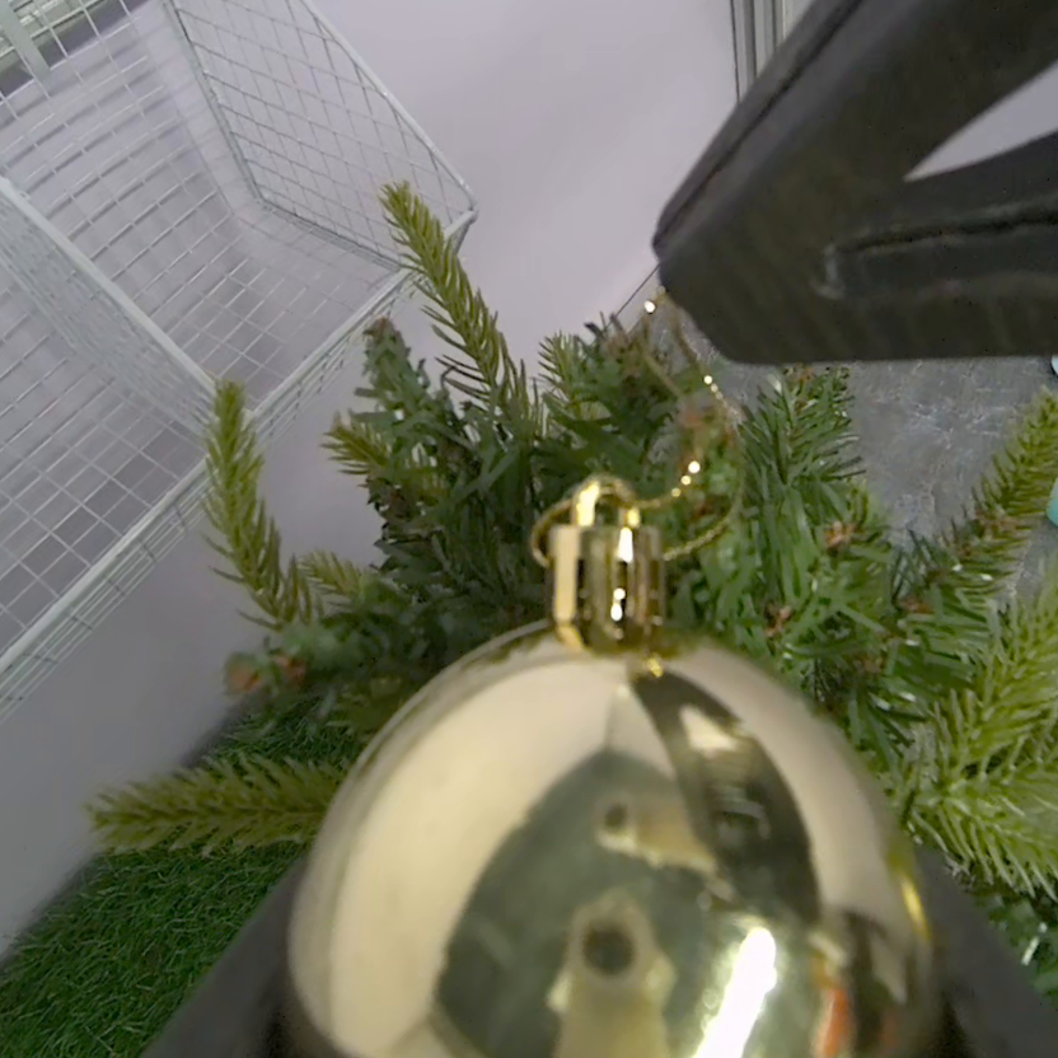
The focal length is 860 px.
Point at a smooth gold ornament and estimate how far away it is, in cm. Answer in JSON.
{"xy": [611, 965], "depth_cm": 6.2}
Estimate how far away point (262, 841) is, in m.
0.16
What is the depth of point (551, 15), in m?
0.56
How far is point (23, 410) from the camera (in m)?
0.39
